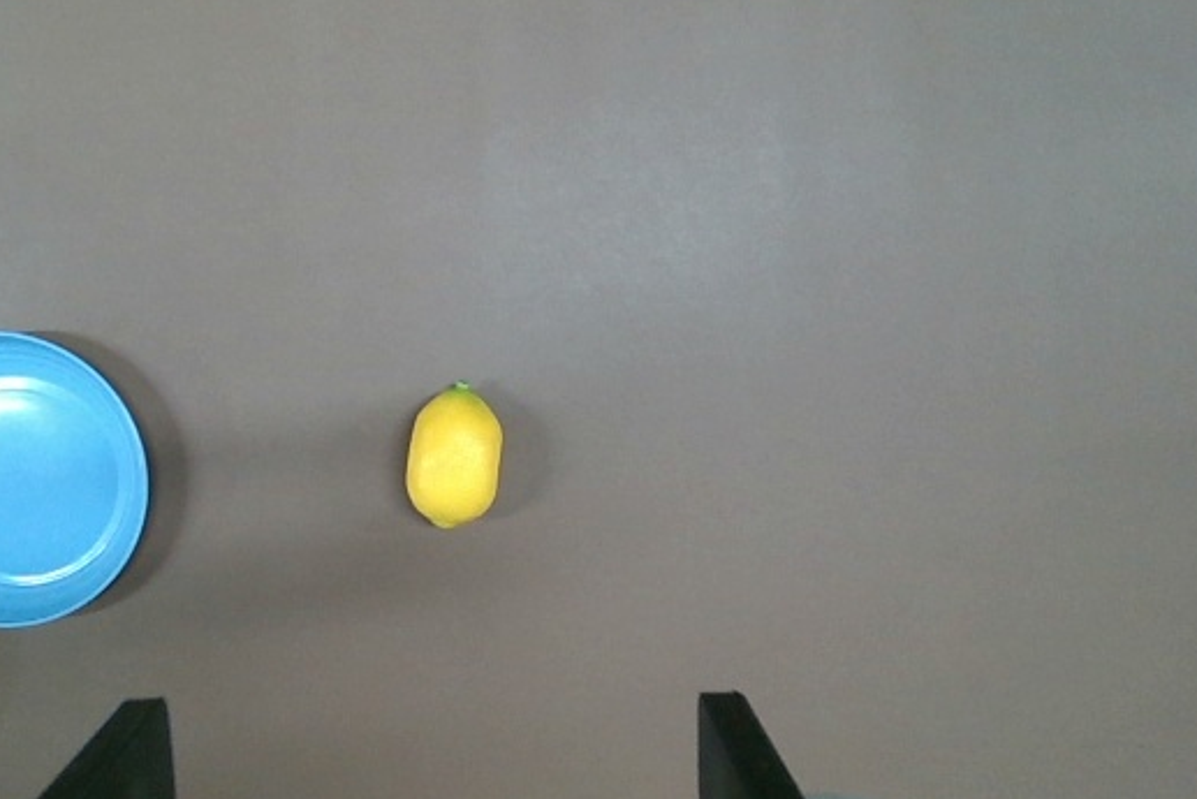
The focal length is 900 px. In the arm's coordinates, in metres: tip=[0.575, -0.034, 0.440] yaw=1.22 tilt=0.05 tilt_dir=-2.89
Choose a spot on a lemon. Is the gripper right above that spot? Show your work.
Lemon: pixel (457, 455)
Spot straight below the gripper: (493, 432)
Offset right in the picture ~ -0.022 m
Offset up in the picture ~ -0.012 m
Picture right, in the arm's axes = (cos(yaw), sin(yaw)) = (cos(1.22), sin(1.22)) = (0.344, 0.939)
Picture up, in the arm's axes = (-sin(yaw), cos(yaw)) = (-0.939, 0.344)
Move = offset right * picture right + offset up * picture up = -0.022 * (0.344, 0.939) + (-0.012) * (-0.939, 0.344) = (0.004, -0.025) m
Goal = tip + move = (0.575, -0.034) + (0.004, -0.025) = (0.579, -0.059) m
Distance to move = sqrt(0.004**2 + (-0.025)**2) = 0.025 m
Lined up (within 0.02 m)? 0.025 >= 0.02, so no
